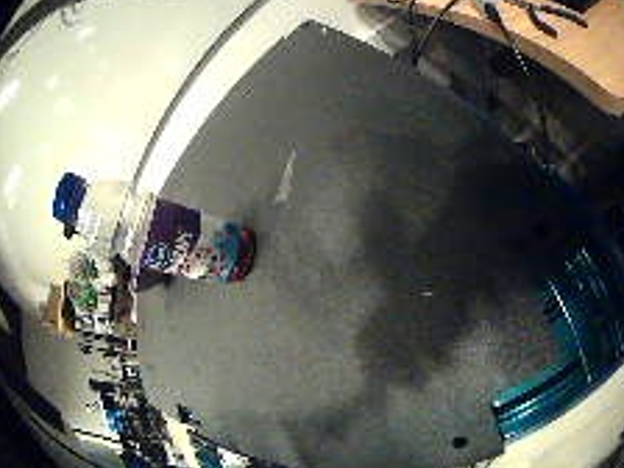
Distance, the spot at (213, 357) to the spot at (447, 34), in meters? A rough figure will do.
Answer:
Approx. 1.01 m
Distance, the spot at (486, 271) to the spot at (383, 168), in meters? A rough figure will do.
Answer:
Approx. 0.10 m
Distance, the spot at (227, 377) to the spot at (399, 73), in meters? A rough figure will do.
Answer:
Approx. 0.37 m
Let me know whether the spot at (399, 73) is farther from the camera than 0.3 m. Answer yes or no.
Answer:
No
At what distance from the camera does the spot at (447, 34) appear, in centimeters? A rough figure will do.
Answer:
Approx. 42 cm
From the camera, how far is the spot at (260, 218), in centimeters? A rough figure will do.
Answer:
Approx. 24 cm
